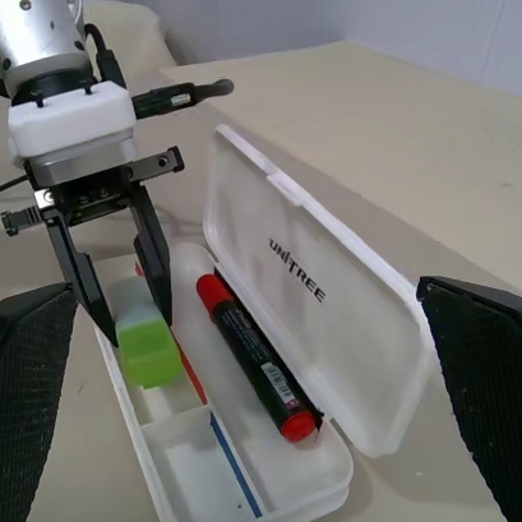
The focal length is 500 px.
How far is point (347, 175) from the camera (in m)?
0.483
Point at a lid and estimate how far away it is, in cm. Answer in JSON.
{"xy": [318, 276], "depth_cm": 24.5}
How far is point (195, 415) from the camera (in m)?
0.244
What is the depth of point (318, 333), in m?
0.256
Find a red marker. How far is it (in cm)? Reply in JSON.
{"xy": [250, 354], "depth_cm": 26.1}
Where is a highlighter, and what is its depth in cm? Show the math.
Position in the image: (147, 346)
Opposite edges: (116, 342), (167, 325)
Size in the image = √((167 − 116)² + (342 − 325)²) = 54 px
Physical size ≈ 2.8 cm
Depth = focal length × physical size ÷ size in the image = 500 × 2.8 ÷ 54 = 25.9 cm
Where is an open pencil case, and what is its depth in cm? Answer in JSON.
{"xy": [227, 504], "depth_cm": 21.6}
